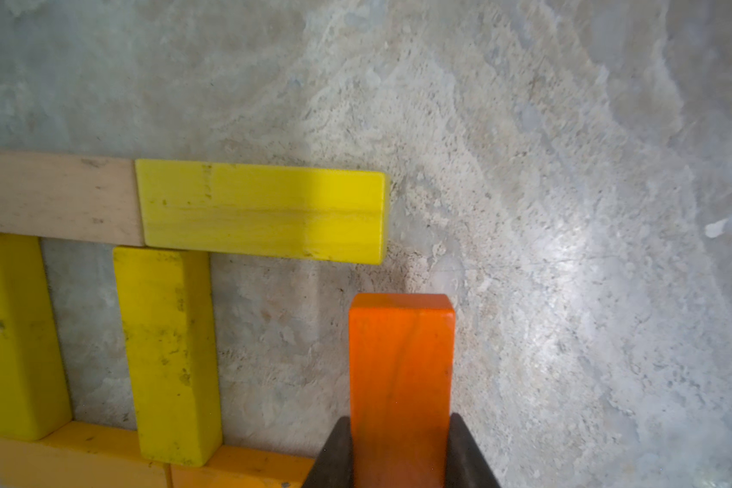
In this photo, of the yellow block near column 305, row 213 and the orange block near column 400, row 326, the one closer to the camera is the orange block.
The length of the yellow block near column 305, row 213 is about 87 millimeters.
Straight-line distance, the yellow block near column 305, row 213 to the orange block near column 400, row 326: 50 millimeters.
